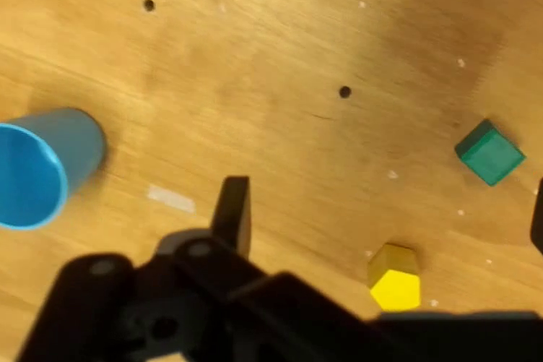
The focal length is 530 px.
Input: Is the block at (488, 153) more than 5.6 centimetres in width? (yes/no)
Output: no
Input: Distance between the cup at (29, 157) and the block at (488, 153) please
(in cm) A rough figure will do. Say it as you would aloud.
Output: thirty-five centimetres
